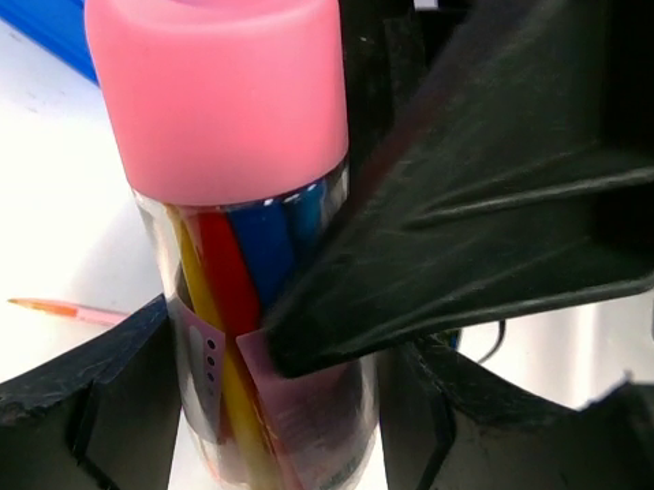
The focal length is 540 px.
Query: Find the depth of point (314, 139).
A: 15.9 centimetres
B: 9.1 centimetres
C: 3.0 centimetres
D: 5.2 centimetres
Result: B
Query: Find the difference in distance from the camera, point (159, 322) versus point (85, 411).
A: 1.0 centimetres
B: 0.5 centimetres
C: 2.0 centimetres
D: 4.0 centimetres
Result: D
Query: Please report the distance between the lens and point (30, 445).
A: 11.6 centimetres
B: 3.2 centimetres
C: 22.4 centimetres
D: 6.1 centimetres
Result: D
Query: What distance is point (548, 362) from the camera at?
A: 64.5 centimetres
B: 116.2 centimetres
Result: A
Query: If I drew a straight line from point (314, 139) to point (318, 66), how long would it be?
Result: 1.2 centimetres
